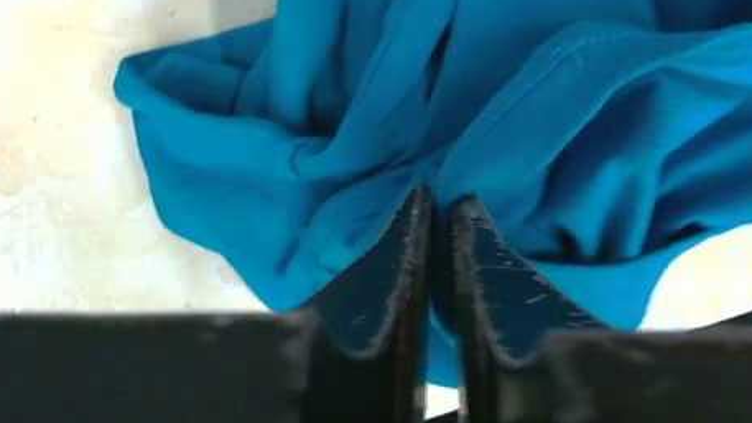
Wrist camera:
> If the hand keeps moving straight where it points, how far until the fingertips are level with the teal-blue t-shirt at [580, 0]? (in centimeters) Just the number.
6.6
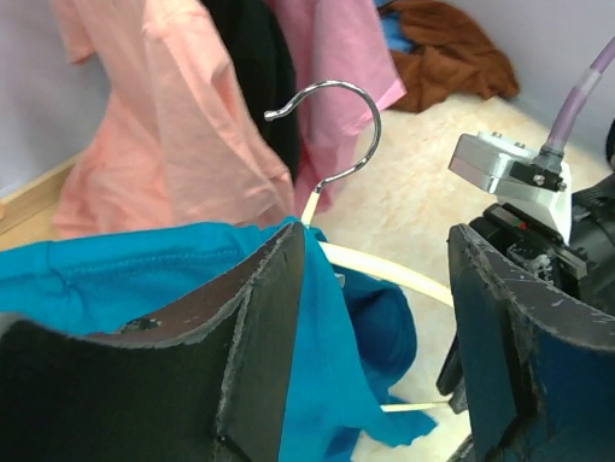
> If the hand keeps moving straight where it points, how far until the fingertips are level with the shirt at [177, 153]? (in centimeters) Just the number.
18.1
